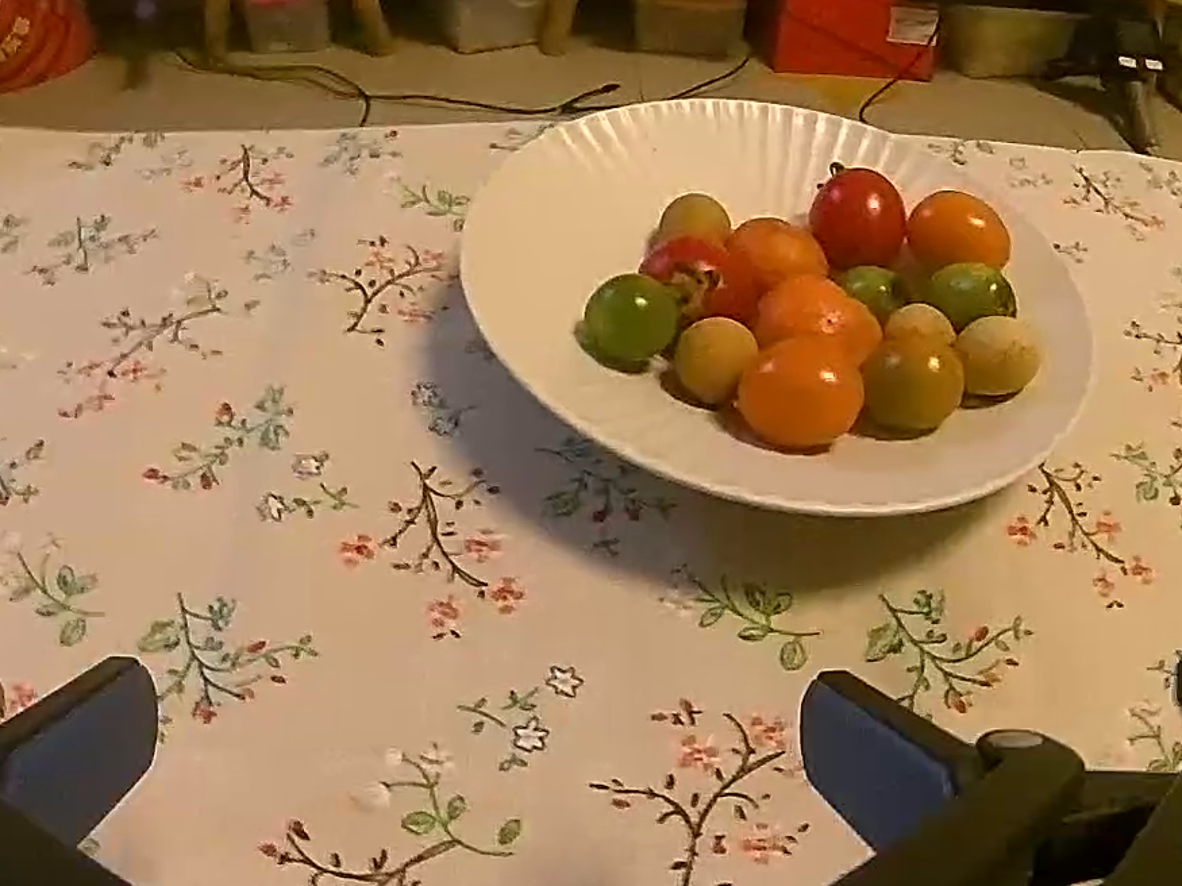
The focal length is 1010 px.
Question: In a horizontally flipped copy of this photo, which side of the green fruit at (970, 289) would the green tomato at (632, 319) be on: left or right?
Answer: right

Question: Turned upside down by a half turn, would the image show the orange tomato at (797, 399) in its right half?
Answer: no

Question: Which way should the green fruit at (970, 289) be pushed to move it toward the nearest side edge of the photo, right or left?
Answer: right

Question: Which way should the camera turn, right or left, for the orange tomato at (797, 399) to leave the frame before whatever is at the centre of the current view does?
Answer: left

